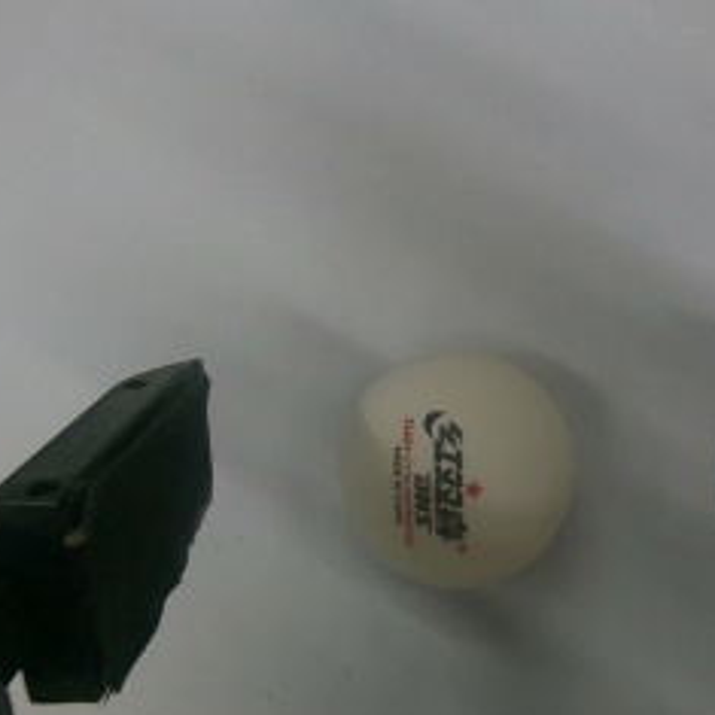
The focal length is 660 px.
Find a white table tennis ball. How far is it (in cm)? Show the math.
Pixel: (457, 460)
Endpoints: (345, 470), (573, 470)
Size in the image = 573 - 345 = 228 px
Actual size ≈ 3.6 cm
Depth = focal length * actual size / size in the image = 660 * 3.6 / 228 = 10.4 cm
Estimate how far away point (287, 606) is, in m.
0.131
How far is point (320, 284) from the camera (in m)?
0.143
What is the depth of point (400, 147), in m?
0.147
